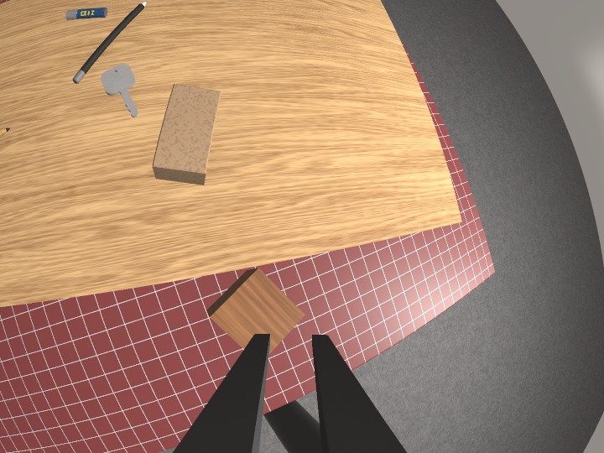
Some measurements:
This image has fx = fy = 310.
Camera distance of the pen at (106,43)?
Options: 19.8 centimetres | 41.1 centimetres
19.8 centimetres
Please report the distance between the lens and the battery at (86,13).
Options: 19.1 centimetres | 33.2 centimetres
19.1 centimetres
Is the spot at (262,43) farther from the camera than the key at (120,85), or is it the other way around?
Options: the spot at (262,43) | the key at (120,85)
the spot at (262,43)
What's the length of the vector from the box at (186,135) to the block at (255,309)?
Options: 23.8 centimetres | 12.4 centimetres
12.4 centimetres
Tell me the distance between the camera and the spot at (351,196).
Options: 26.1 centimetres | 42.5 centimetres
26.1 centimetres
